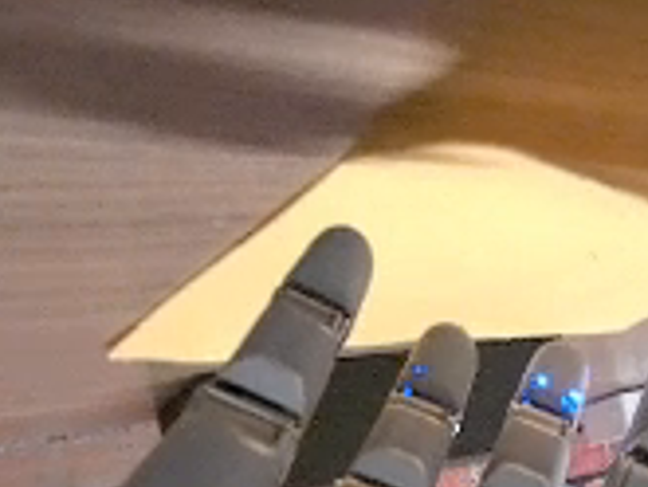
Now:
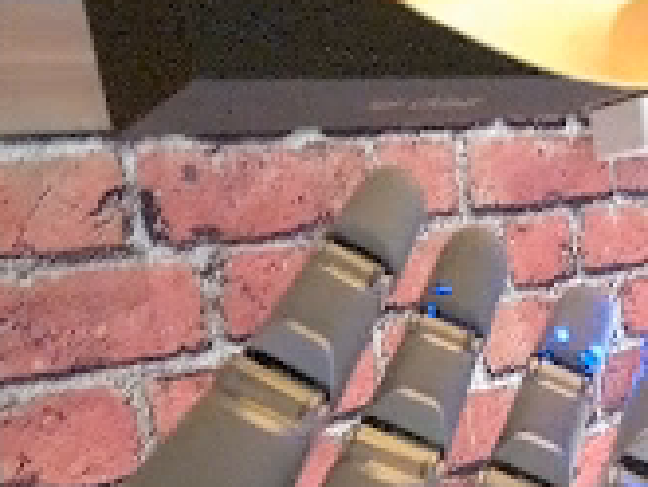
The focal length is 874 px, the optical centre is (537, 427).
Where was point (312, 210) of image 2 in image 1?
out of view
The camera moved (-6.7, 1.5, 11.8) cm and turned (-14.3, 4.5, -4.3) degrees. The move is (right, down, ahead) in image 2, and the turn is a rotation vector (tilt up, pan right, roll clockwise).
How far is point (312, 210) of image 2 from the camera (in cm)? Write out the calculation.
Same point in image 1: out of view, so can't triangulate
Depth: about 67.0 cm
